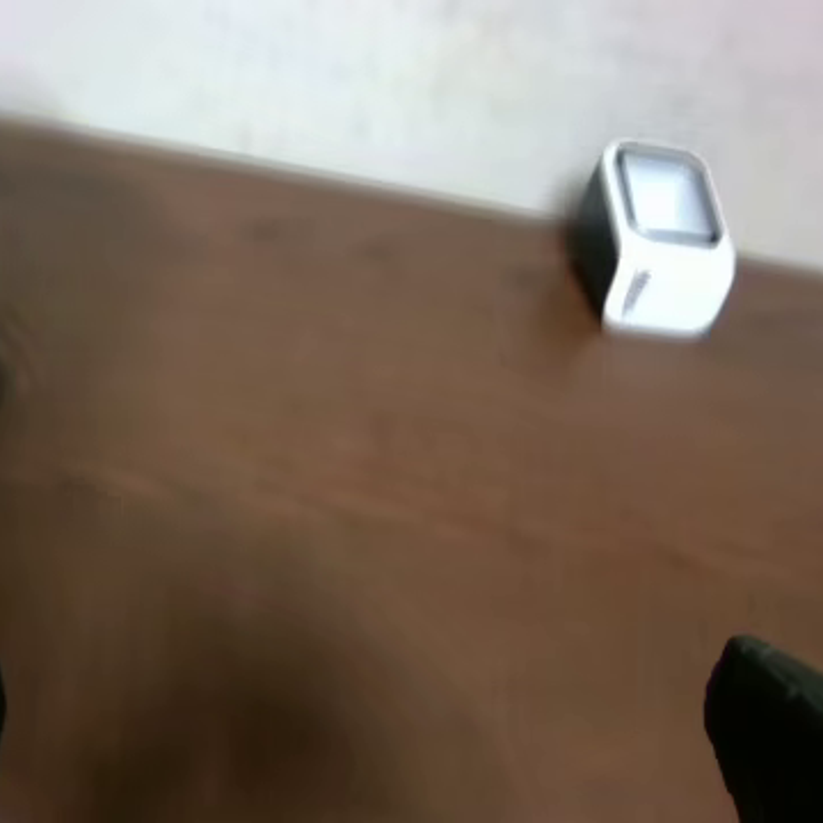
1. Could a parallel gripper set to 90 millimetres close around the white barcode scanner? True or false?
False.
